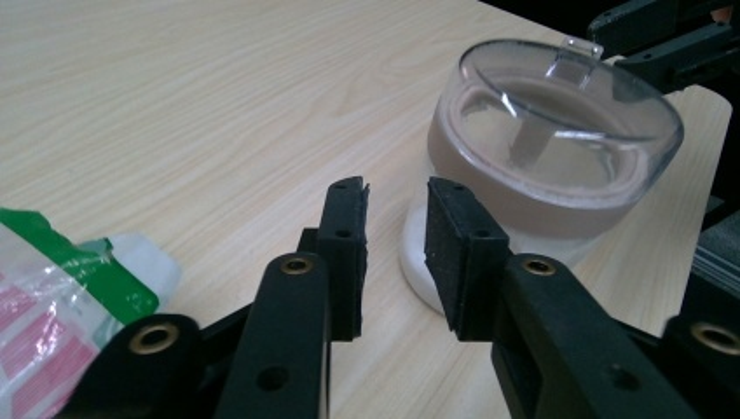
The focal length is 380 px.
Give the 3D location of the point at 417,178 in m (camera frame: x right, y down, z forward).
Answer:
(0.031, -0.020, 0.248)

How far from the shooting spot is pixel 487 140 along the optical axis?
0.125 metres

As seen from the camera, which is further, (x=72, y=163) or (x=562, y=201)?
(x=72, y=163)

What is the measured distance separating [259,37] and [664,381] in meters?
0.379

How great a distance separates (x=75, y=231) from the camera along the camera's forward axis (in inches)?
7.79

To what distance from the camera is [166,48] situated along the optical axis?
1.058 feet

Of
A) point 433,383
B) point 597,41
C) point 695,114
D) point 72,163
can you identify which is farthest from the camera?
point 695,114

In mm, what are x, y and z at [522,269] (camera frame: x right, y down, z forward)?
(30, 12, 74)

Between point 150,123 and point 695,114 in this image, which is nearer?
point 150,123

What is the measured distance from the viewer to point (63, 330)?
110 millimetres

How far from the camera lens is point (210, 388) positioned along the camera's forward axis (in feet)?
0.202

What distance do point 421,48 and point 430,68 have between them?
0.127ft

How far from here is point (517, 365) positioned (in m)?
0.072

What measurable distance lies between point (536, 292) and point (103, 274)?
0.407ft

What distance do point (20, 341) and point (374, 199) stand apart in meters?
0.168

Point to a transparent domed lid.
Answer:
[566, 96]

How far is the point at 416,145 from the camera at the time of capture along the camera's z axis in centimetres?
27.0

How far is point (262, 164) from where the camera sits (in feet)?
0.796
